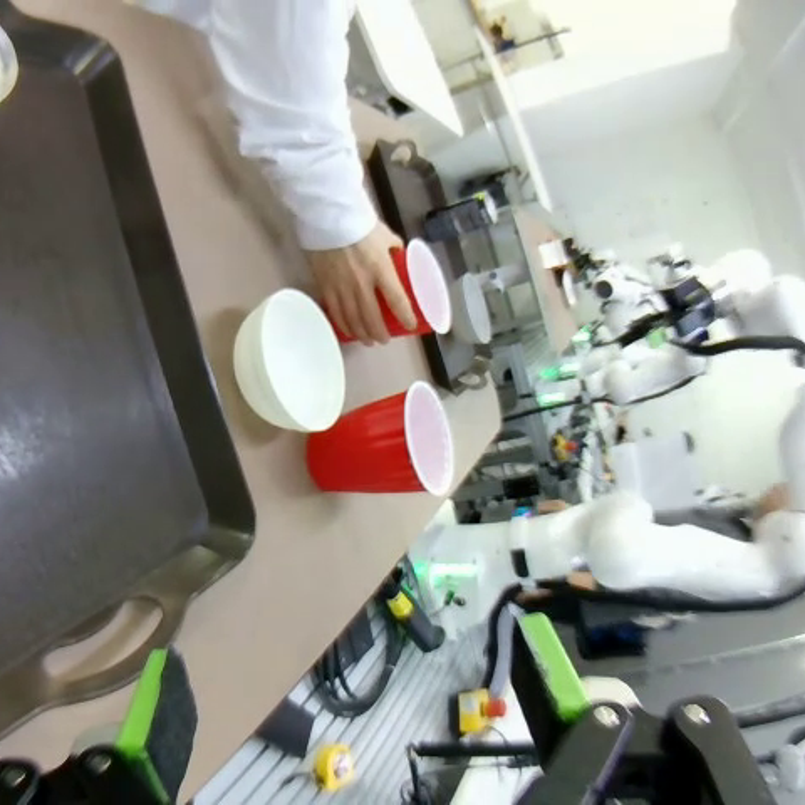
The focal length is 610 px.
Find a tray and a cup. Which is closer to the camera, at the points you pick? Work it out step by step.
Tray: pixel (12, 460), depth ≈ 28.4 cm
Cup: pixel (393, 445), depth ≈ 47.7 cm
Depths: 28.4 < 47.7
Closer: tray
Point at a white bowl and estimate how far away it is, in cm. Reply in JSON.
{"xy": [287, 356], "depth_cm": 46.4}
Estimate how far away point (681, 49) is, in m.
2.859
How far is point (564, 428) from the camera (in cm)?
260.7
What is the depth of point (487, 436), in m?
1.048
